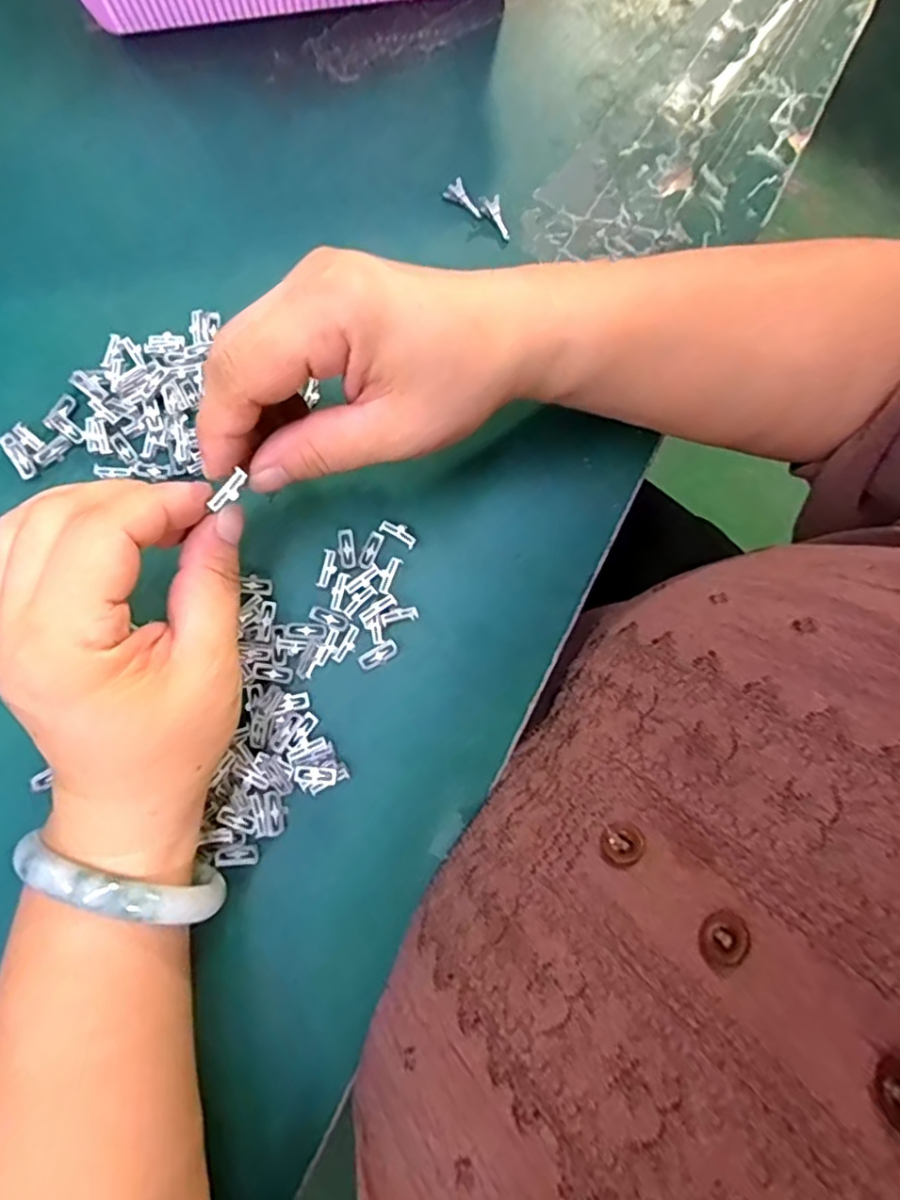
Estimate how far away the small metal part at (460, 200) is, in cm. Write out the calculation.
Edges: (455, 179), (479, 221)
Physical size: about 2.3 cm
Apparent size = sqrt((479 - 455)^2 + (221 - 179)^2) = 48 px
Focal length: about 640 px
Depth = focal length * physical size / apparent size = 640 * 2.3 / 48 = 30.7 cm
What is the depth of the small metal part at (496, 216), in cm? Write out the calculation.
Edges: (493, 195), (506, 244)
Physical size: about 2.4 cm
Apparent size = sqrt((506 - 493)^2 + (244 - 195)^2) = 51 px
Depth = focal length * physical size / apparent size = 640 * 2.4 / 51 = 30.1 cm
